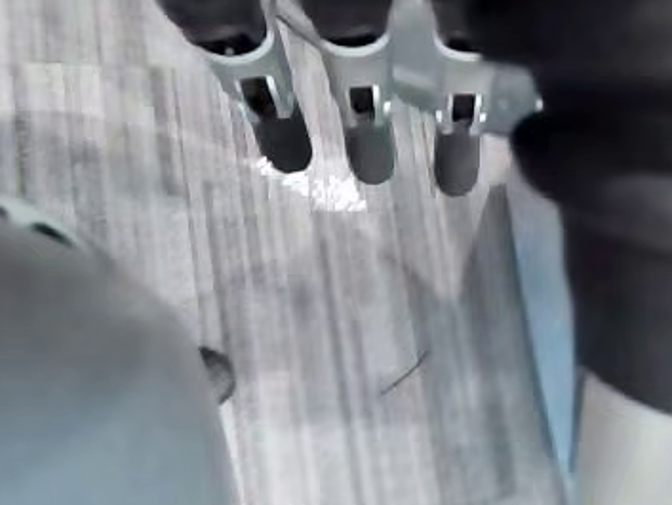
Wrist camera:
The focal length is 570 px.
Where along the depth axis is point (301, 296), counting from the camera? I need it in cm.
around 59.2 centimeters
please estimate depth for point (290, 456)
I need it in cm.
around 55.1 centimeters
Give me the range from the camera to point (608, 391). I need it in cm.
around 5.6 centimeters
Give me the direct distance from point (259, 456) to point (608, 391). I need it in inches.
around 20.9 inches
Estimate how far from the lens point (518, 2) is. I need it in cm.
around 5.0 centimeters
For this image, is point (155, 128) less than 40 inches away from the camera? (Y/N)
Y
